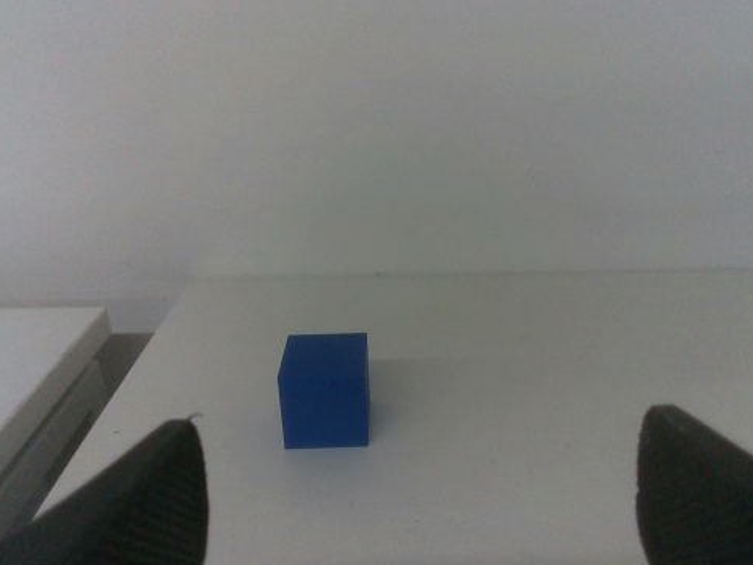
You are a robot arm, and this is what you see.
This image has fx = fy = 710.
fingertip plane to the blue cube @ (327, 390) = 25.8 cm
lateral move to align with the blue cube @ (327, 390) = 4.4 cm to the left
